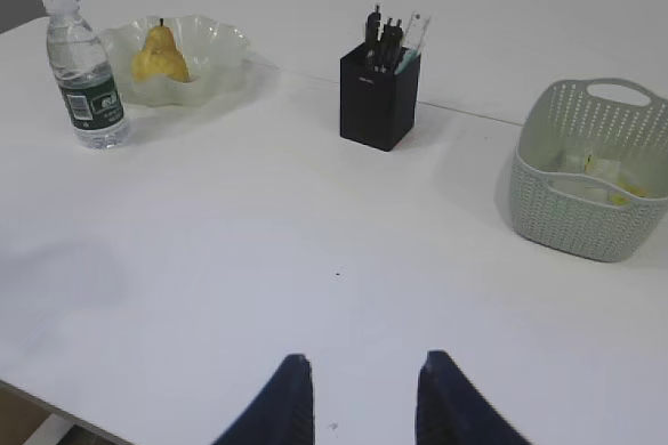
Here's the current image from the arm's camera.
fingertips to the basket at [582, 211] under 0.7 meters?
Yes.
